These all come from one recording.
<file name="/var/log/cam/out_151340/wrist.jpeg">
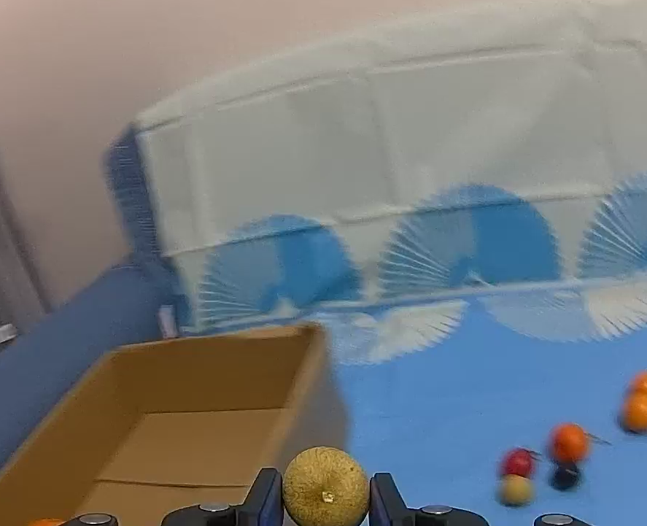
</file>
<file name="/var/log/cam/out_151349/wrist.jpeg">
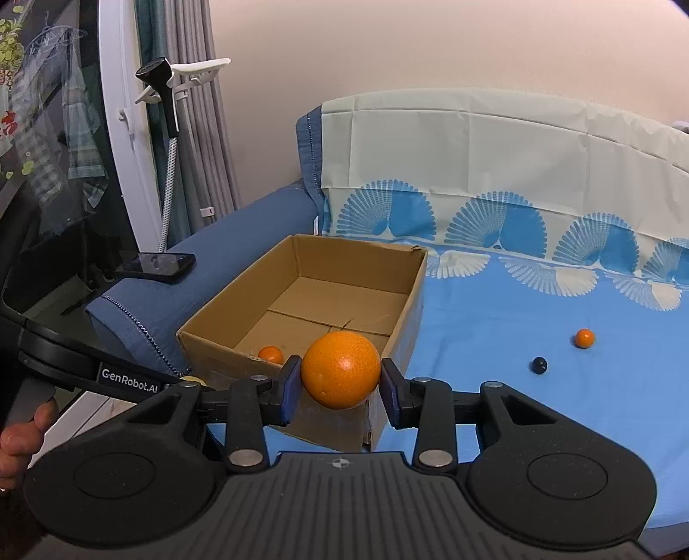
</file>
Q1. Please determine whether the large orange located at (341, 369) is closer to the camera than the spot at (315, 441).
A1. yes

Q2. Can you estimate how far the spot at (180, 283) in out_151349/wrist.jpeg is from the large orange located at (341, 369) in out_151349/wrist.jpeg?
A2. Estimated: 17.7 inches.

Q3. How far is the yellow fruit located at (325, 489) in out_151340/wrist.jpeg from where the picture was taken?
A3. Its depth is about 5.0 inches.

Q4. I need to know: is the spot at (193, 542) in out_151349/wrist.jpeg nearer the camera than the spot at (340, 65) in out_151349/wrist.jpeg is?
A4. yes

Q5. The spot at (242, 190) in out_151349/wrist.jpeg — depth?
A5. Estimated at 48.2 inches.

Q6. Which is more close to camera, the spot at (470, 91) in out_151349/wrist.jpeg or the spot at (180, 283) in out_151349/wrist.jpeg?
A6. The spot at (180, 283) in out_151349/wrist.jpeg is closer to the camera.

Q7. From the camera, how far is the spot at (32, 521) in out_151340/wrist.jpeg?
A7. 17.5 inches.

